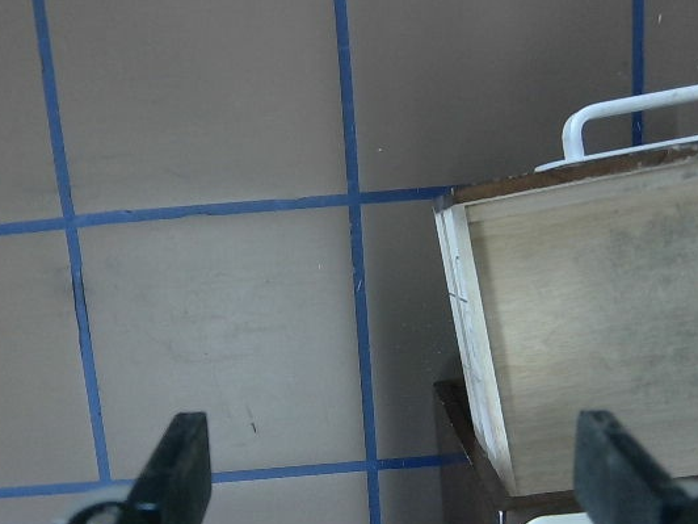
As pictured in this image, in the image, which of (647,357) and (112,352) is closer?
(647,357)

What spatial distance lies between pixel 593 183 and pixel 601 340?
0.366 feet

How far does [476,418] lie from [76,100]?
1.301 feet

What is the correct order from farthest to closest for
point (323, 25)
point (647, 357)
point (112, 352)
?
point (112, 352) > point (323, 25) > point (647, 357)

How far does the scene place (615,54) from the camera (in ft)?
1.65

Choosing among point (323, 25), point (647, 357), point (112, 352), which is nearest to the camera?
point (647, 357)

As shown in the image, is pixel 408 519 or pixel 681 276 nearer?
pixel 681 276

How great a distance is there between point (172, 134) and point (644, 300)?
0.38 meters

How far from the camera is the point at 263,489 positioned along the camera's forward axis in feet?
1.79

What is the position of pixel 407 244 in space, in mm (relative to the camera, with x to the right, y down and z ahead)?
(49, -14, 520)

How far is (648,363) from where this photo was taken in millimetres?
409

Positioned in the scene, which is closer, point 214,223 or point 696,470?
point 696,470

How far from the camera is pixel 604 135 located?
511 mm

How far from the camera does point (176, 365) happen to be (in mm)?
530

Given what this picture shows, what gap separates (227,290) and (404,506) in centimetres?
25.0

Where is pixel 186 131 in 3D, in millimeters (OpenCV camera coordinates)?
(-133, -106, 503)

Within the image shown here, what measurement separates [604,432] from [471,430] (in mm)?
314

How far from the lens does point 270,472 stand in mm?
544

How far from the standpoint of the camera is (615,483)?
11.9cm

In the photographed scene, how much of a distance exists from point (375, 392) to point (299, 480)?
0.11 metres

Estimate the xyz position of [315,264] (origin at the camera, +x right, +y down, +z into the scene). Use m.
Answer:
(-0.028, 0.002, 0.520)

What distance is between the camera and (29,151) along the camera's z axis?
503 mm

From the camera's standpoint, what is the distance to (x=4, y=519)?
0.55 metres
